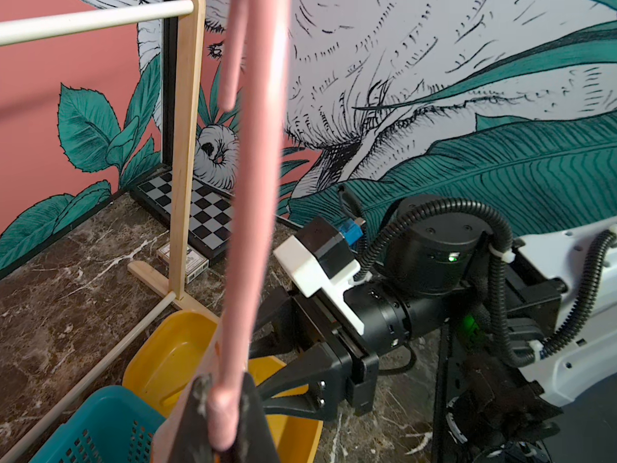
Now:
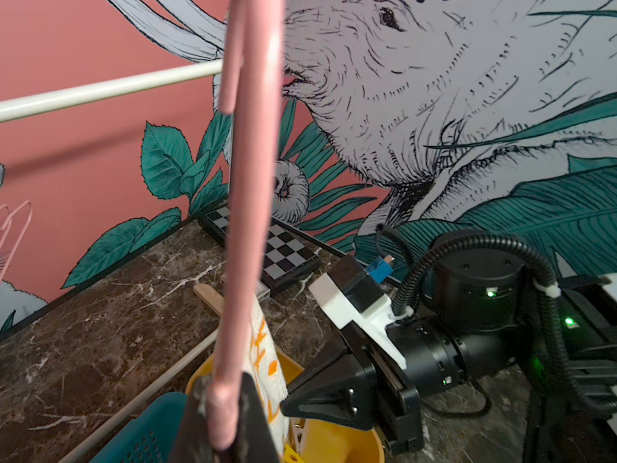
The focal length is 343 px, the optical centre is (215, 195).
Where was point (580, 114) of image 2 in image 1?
[487, 75]
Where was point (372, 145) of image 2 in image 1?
[304, 107]
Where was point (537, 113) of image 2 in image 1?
[452, 74]
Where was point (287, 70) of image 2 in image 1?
[217, 28]
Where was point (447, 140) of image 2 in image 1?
[373, 102]
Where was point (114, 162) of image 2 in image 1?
[24, 133]
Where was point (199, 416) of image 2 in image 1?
on the gripper
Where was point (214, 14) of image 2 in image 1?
out of view
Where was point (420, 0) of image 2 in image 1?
out of view
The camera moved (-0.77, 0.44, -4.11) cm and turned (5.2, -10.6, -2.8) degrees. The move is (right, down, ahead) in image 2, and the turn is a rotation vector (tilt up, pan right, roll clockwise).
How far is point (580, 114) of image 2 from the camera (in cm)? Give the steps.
In image 1: (487, 75)
Lens distortion: small, but non-square pixels can throw off triangulation
Estimated depth ~ 51.1 cm
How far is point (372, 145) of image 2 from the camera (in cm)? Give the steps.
In image 1: (304, 107)
Lens distortion: small
Without the rotation = (304, 107) rotated by (-5.2, 10.6, 2.8) degrees = (377, 141)
Shift in x = 377 - 372 = 5 px, too small to triangulate
Estimated depth ~ 75.1 cm
